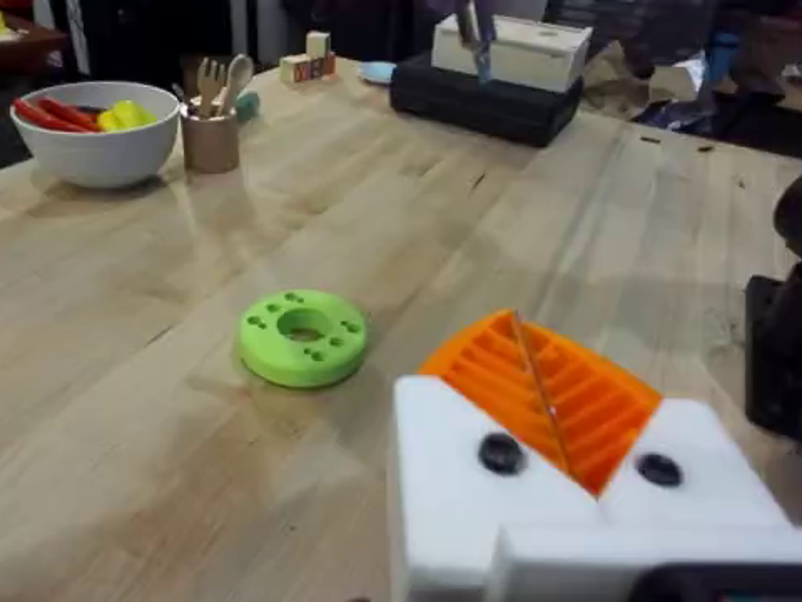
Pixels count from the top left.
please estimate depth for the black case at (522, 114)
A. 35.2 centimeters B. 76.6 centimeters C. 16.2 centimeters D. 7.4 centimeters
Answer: B.
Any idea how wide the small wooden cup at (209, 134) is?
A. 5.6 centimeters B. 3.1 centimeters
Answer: A.
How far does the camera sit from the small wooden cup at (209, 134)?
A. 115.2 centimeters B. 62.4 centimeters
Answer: B.
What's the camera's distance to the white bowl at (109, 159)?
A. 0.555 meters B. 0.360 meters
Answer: A.
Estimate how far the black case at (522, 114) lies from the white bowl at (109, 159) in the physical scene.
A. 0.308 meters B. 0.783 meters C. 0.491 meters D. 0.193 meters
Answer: C.
